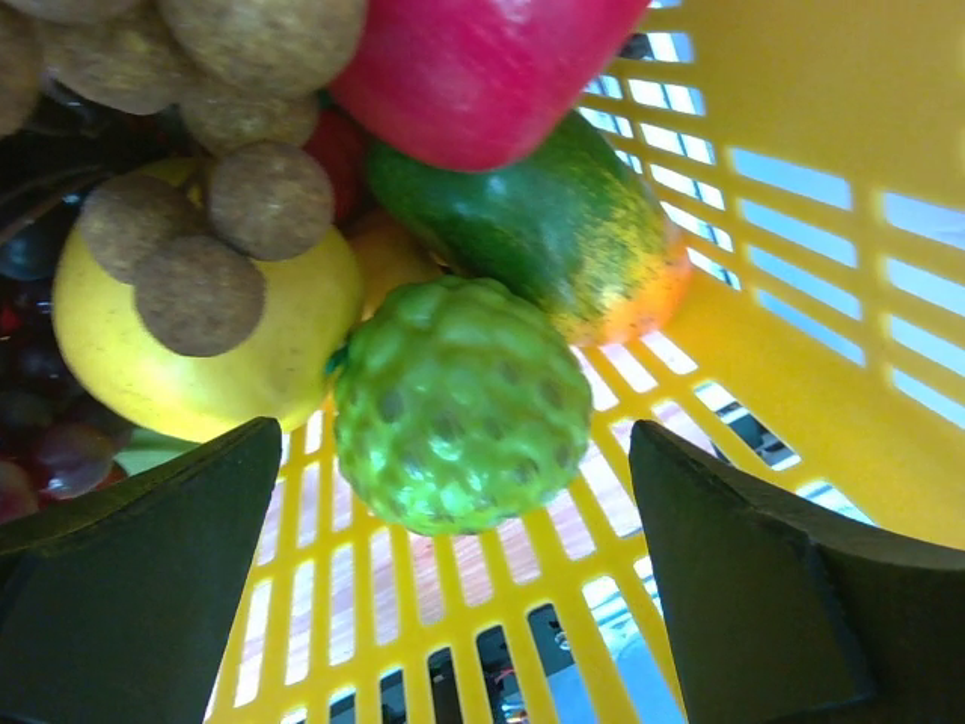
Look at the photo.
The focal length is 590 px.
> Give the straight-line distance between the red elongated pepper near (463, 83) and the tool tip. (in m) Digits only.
0.081
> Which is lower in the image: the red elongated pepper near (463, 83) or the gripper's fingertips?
the gripper's fingertips
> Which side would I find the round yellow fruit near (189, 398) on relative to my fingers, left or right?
left
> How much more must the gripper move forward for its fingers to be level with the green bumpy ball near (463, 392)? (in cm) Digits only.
0.6
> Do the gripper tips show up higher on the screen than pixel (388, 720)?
yes
